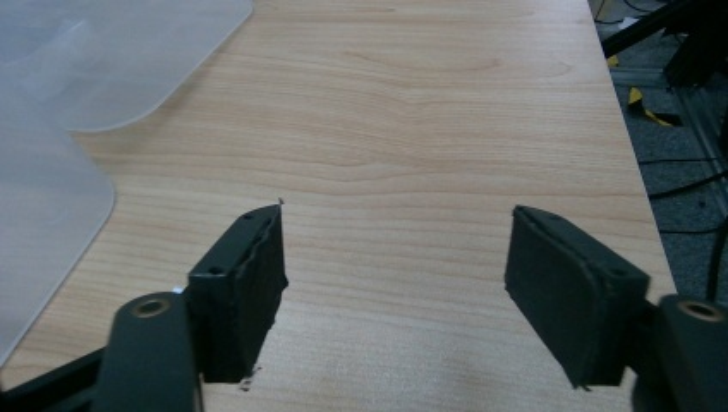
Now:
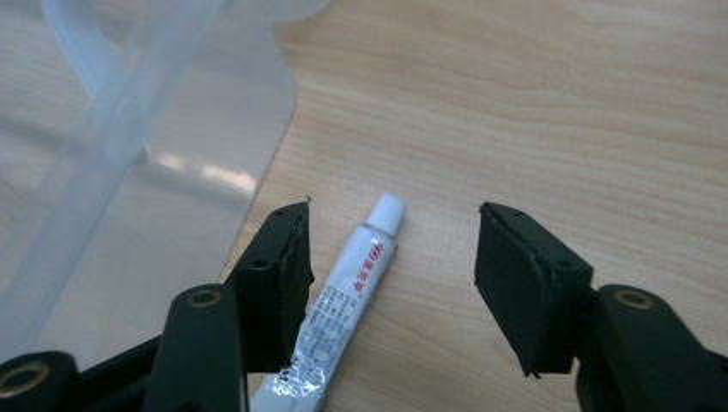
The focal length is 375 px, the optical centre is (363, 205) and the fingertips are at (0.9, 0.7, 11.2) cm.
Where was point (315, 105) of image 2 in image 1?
[134, 208]
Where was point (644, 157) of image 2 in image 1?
[480, 213]
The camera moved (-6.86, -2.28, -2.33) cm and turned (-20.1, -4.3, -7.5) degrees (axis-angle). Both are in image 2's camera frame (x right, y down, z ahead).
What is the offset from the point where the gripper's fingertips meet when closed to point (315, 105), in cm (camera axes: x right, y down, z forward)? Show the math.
In image 1: (134, 208)
Lens distortion: small
Corrected for the turn = (134, 208) rotated by (20.1, 4.3, 7.5) degrees = (166, 44)
Parallax in x = 166 - 315 = -149 px
Pixels from centre = 166 - 363 = -197 px
Depth = (focal length · move right - pixels from centre · move ahead) / parallax = (375 · (-6.86) - (-197) · (-2.33)) / (-149) = (-2572.5 - 459.01) / (-149) = -3031.51 / (-149) = 20.3 cm
Right of the camera = (x - centre x) · depth / focal length = (315 - 363) · 20.3 / 375 = -2.6 cm
Down from the camera = (y - centre y) · depth / focal length = (105 - 205) · 20.3 / 375 = -5.4 cm
Offset = (right, down, depth) - fingertips = (-2.6, -5.4, 20.3) - (0.9, 0.7, 11.2) = (-3.5, -6.1, 9.1) cm
Between the fingers? no
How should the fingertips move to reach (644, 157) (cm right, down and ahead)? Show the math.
In image 1: (480, 213)
Lens distortion: small
Corrected for the turn = (480, 213) rotated by (20.1, 4.3, 7.5) degrees = (525, 94)
Parallax in x = 525 - 644 = -119 px
Pixels from centre = 525 - 363 = 162 px
Depth = (focal length · move right - pixels from centre · move ahead) / parallax = (375 · (-6.86) - 162 · (-2.33)) / (-119) = (-2572.5 - (-377.46)) / (-119) = -2195.04 / (-119) = 18.4 cm
Right of the camera ≈ 14.0 cm
Down from the camera ≈ -2.4 cm
Offset = (right, down, depth) - fingertips = (14.0, -2.4, 18.4) - (0.9, 0.7, 11.2) = (13.1, -3.1, 7.2) cm
Between the fingers? no
